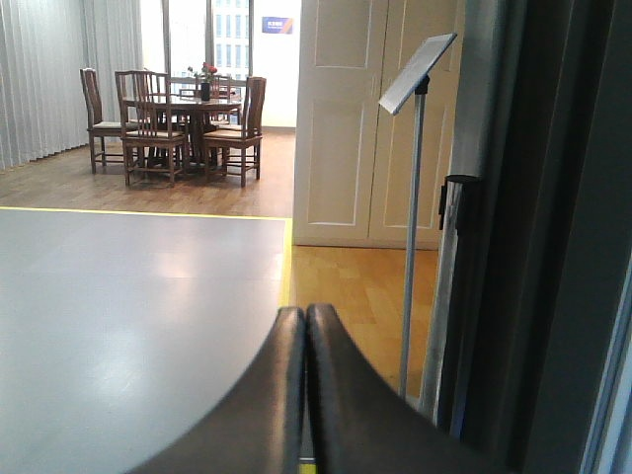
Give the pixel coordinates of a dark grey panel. (573,248)
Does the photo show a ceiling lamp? no
